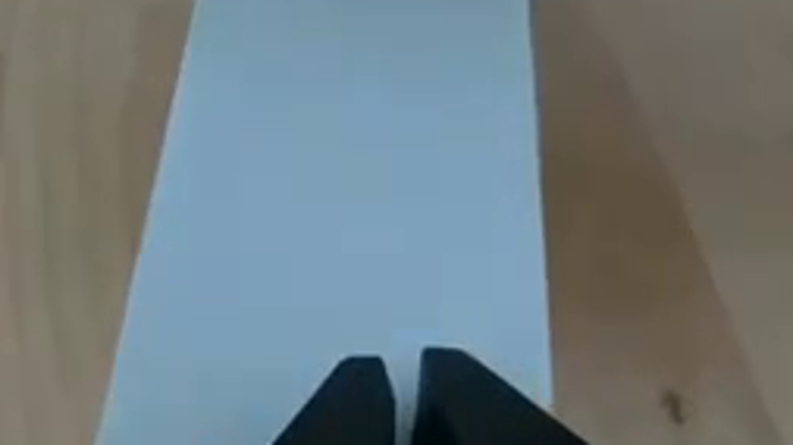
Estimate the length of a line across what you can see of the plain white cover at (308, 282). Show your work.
Real size ~ 4.6 cm
Edges: (143, 245), (547, 337)
Size in the image = sqrt((547 - 143)**2 + (337 - 245)**2) = 414 px
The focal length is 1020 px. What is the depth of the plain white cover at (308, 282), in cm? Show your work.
Distance = focal length * real size / size in the image = 1020 * 4.6 / 414 = 11.3 cm
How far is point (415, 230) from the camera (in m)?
0.118
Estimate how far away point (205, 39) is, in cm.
13.7
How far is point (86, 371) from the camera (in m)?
0.162
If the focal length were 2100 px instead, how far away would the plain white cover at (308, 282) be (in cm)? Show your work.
Distance = focal length * real size / size in the image = 2100 * 4.6 / 414 = 23.3 cm
